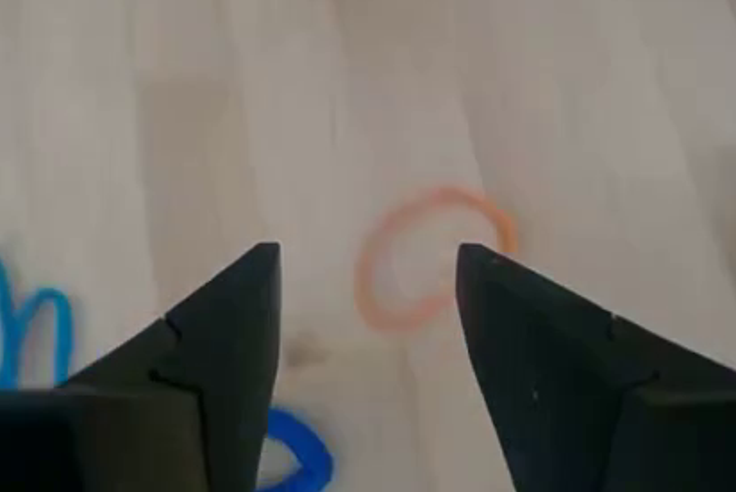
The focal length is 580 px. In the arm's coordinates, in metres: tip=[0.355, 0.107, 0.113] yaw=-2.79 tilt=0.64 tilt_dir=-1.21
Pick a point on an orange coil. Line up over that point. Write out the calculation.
Orange coil: at (386, 319)
Going straight down, the gripper lands at: (351, 307)
Offset right in the image ≈ 0.014 m
Offset up in the image ≈ -0.005 m
Image right, in the arm's axes = (cos(yaw), sin(yaw)) = (cos(-2.79), sin(-2.79)) = (-0.939, -0.344)
Image up, in the arm's axes = (-sin(yaw), cos(yaw)) = (0.344, -0.939)
Move = offset right · image right + offset up · image up = 0.014 · (-0.939, -0.344) + (-0.005) · (0.344, -0.939) = (-0.015, 0.000) m
Goal = tip + move = (0.355, 0.107) + (-0.015, 0.000) = (0.340, 0.107) m
Distance to move = √((-0.015)² + 0.000²) = 0.015 m
Lined up before moving (within 0.02 m)? 0.015 < 0.02, so yes
